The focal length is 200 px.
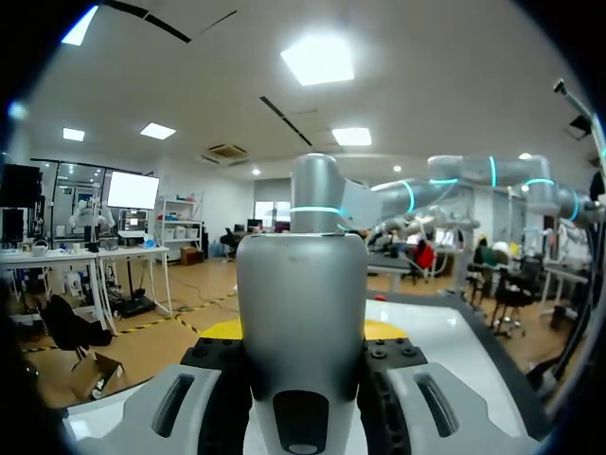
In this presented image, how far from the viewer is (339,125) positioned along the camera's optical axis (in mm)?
2801

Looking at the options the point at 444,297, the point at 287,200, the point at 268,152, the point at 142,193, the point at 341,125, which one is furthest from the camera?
the point at 287,200

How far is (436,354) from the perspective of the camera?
326mm

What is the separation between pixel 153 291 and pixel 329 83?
3.119 m

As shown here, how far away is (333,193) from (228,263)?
460.8 cm

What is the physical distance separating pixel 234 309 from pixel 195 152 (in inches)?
141.59

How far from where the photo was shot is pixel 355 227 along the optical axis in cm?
44.3

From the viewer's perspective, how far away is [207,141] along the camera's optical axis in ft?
10.816

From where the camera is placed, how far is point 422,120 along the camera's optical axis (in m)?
2.199

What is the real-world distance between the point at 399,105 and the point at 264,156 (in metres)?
3.174

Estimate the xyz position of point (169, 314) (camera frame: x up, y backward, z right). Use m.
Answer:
(-0.844, -1.624, -1.449)

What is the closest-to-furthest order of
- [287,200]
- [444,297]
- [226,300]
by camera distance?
1. [444,297]
2. [226,300]
3. [287,200]

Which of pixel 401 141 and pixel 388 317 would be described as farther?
pixel 401 141

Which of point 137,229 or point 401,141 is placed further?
point 401,141

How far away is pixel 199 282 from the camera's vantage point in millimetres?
2860

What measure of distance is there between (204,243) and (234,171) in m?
2.050

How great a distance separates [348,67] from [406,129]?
1623mm

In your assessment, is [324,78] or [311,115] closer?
[324,78]

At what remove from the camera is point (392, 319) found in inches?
20.94

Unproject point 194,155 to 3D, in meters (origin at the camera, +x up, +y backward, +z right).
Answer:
(1.869, -3.993, -2.706)

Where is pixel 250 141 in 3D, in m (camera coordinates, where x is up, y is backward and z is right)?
(1.776, -3.464, -1.101)

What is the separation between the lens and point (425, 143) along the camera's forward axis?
2821 mm

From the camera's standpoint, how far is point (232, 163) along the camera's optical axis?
4.694 metres
